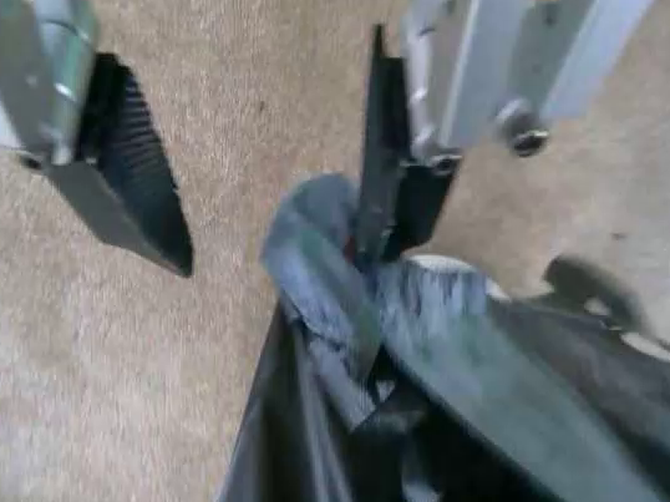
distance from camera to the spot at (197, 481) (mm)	461
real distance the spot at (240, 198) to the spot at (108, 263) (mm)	145
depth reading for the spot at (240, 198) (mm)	367
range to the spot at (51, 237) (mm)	384
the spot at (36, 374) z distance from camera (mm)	428
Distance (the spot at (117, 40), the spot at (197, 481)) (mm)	356
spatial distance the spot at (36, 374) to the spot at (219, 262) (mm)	237
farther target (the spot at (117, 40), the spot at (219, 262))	spot at (219, 262)
